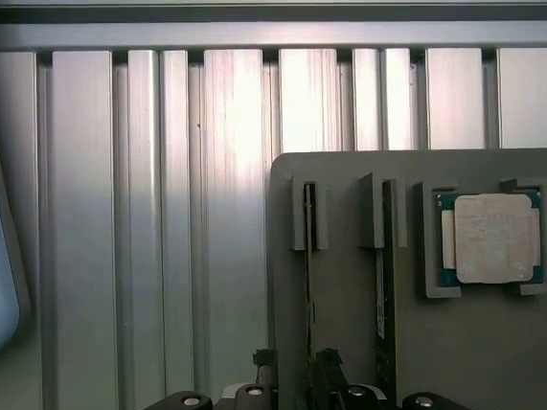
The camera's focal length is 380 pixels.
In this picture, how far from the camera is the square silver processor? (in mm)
181 millimetres

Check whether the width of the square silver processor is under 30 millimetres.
No

